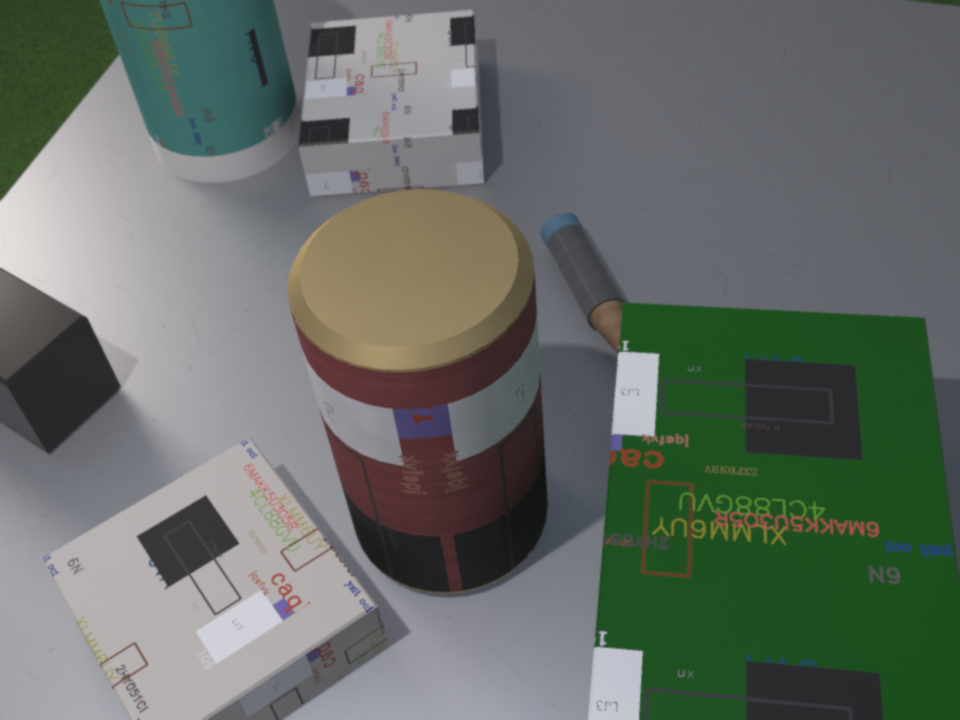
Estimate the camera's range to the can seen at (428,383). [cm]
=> Roughly 30.2 centimetres.
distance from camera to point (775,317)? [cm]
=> Roughly 38.1 centimetres.
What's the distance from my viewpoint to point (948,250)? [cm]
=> Roughly 46.9 centimetres.
